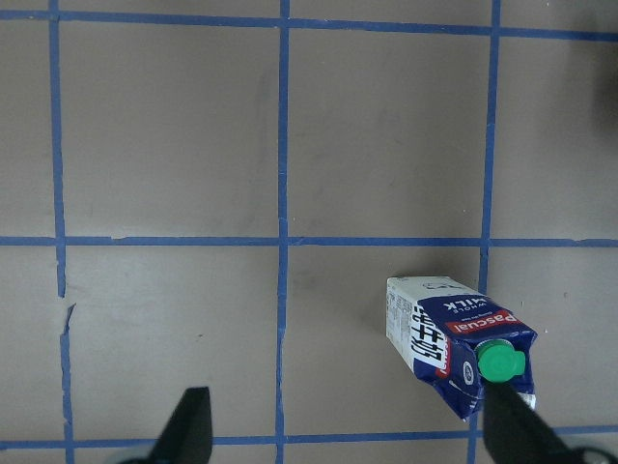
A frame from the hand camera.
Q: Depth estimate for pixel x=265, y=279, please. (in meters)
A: I'd say 0.514m.
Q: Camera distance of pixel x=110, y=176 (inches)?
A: Roughly 19.3in.
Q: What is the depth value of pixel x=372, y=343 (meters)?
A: Roughly 0.532m.
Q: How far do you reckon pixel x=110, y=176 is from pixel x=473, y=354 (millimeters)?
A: Estimated: 403mm.
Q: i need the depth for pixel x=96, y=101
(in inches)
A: The depth is 18.9in.
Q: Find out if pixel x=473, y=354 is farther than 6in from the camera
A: Yes
